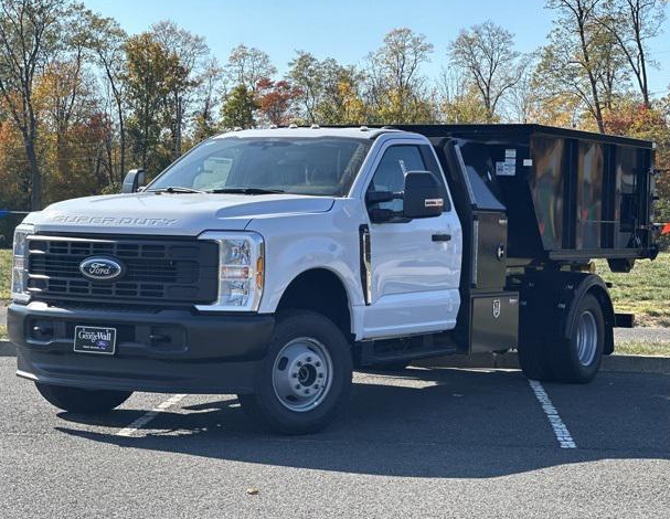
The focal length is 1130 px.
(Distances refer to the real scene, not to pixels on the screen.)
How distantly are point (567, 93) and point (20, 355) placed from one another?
189 ft

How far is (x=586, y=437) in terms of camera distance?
806 cm

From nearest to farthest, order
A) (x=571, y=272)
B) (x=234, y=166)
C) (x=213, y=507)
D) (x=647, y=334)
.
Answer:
1. (x=213, y=507)
2. (x=234, y=166)
3. (x=571, y=272)
4. (x=647, y=334)

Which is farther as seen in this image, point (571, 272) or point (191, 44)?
point (191, 44)

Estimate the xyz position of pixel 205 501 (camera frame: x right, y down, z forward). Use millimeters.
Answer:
(-680, 1275, 5963)

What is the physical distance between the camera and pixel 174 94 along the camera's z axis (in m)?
69.4

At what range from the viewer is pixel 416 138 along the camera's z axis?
9497 millimetres

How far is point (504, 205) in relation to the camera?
1060 cm

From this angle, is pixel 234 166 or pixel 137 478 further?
pixel 234 166

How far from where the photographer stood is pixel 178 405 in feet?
30.2

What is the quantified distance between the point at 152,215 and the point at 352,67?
69.2 meters

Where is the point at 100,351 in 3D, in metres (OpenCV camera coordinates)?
(-1.57, 0.62, 7.62)

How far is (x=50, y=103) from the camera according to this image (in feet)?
228

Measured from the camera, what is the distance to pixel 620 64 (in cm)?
6210

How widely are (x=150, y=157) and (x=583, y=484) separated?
6365 cm

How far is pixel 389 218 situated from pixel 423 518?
3368 millimetres

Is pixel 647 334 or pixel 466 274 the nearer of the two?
pixel 466 274

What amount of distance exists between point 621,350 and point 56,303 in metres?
6.68

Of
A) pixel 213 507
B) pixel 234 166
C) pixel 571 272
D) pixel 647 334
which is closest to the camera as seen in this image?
pixel 213 507

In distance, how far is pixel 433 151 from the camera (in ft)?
31.5

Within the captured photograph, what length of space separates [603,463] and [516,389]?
11.5 feet

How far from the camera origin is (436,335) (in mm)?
9578

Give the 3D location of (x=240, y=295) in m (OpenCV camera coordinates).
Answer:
(-0.63, 0.24, 7.49)
